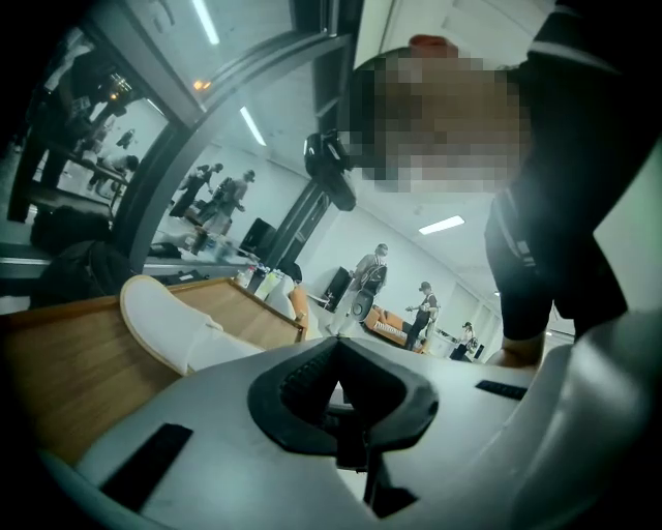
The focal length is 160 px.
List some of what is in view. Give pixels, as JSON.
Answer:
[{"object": "white slipper", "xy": [170, 325]}]

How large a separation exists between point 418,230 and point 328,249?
2389mm

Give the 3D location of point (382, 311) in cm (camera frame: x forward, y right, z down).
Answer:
(372.6, 120.6, 115.3)

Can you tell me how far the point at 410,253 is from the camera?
4184mm

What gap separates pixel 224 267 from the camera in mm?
1107

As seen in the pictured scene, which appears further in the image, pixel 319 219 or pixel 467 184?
pixel 319 219

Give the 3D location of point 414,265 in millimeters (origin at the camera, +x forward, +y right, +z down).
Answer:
(4177, 2297, 11)

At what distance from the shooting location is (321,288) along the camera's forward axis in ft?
13.063

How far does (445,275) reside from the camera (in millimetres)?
4228

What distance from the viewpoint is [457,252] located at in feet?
10.956

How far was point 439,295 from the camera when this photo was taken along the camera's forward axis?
4189 mm

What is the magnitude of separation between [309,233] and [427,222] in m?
2.613

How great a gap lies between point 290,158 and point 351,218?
8.098ft

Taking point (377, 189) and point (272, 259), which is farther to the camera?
point (377, 189)

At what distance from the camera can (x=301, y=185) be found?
14.058ft

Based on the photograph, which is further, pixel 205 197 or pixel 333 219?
pixel 205 197

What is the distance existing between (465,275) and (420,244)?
175.3cm

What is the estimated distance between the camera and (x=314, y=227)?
295.9 cm
